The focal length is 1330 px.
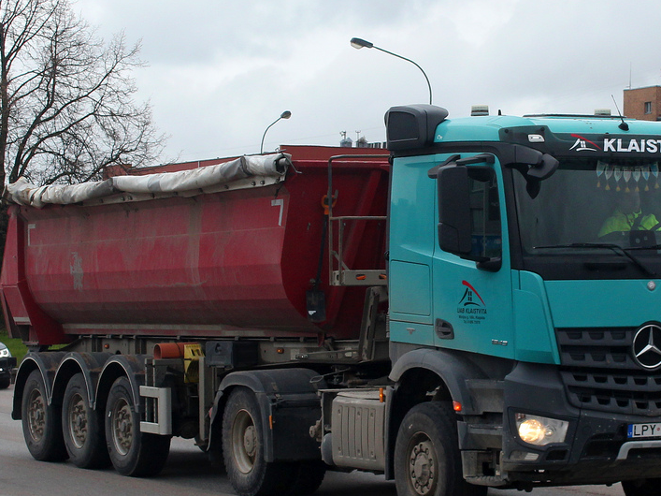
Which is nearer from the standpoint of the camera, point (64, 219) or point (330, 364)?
point (330, 364)

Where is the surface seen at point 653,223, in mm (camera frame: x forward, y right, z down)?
(9105, 2235, -171)

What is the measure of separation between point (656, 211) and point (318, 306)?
324 centimetres

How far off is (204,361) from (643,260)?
5273mm

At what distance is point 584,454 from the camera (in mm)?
8690

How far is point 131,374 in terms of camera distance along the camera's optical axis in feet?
44.1

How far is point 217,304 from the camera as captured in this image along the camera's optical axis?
12322 mm

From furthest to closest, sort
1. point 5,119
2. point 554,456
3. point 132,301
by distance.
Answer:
point 5,119 > point 132,301 > point 554,456

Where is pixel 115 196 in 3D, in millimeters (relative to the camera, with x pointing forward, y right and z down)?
(13947, -2229, -530)

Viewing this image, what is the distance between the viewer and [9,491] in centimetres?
1230

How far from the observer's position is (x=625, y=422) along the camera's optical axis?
28.6 feet

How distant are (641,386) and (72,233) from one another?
8.02 m

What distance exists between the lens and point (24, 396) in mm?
15754

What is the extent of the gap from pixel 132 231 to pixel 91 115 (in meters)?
35.2

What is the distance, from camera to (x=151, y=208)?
1331 cm

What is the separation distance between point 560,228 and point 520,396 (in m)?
1.17

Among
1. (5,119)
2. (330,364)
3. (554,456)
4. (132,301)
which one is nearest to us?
(554,456)

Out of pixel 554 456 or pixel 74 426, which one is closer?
pixel 554 456

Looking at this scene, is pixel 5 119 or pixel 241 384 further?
pixel 5 119

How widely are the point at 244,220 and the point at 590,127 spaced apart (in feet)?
11.7

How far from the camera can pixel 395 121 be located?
10046 millimetres

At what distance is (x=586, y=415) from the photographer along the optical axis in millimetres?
8678

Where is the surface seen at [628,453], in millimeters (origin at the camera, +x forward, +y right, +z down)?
(8751, 1979, 1364)
